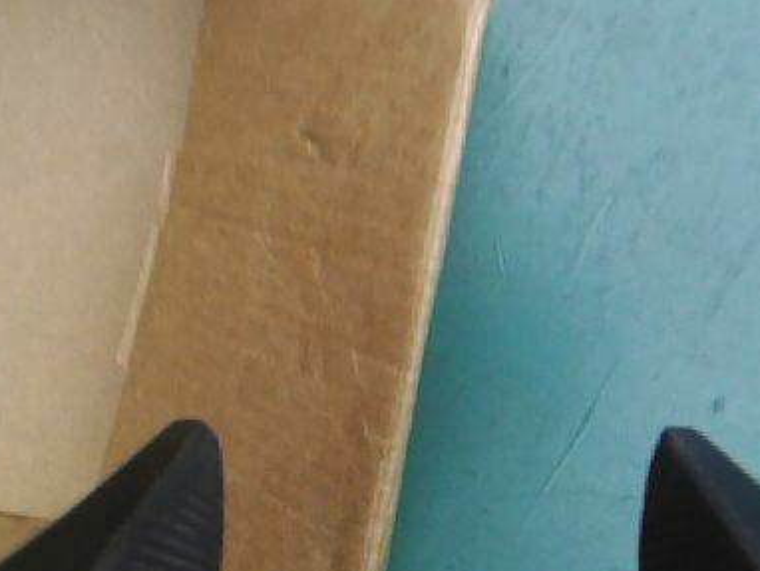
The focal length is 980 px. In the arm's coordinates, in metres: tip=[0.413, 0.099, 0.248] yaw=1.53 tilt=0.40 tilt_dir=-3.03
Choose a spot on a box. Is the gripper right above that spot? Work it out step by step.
Box: at (126, 162)
Going straight down, the gripper lands at: (458, 366)
Gap right in the picture ≈ -0.097 m
Gap up in the picture ≈ 0.058 m
Picture right, in the arm's axes = (cos(yaw), sin(yaw)) = (cos(1.53), sin(1.53)) = (0.041, 0.999)
Picture up, in the arm's axes = (-sin(yaw), cos(yaw)) = (-0.999, 0.041)
Move = gap right * picture right + gap up * picture up = -0.097 * (0.041, 0.999) + 0.058 * (-0.999, 0.041) = (-0.062, -0.095) m
Target = tip + move = (0.413, 0.099) + (-0.062, -0.095) = (0.351, 0.004) m
Length of the move = sqrt((-0.062)^2 + (-0.095)^2) = 0.113 m
Lined up (within 0.02 m)? 0.113 >= 0.02, so no
